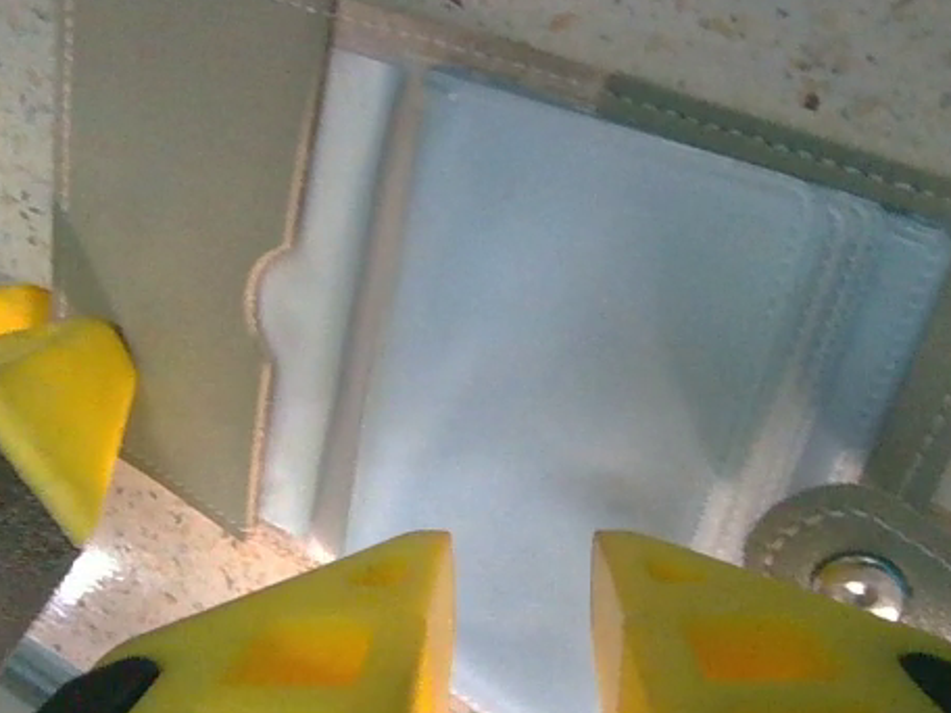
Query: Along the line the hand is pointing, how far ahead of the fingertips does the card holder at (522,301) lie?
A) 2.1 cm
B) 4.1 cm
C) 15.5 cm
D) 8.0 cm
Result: B
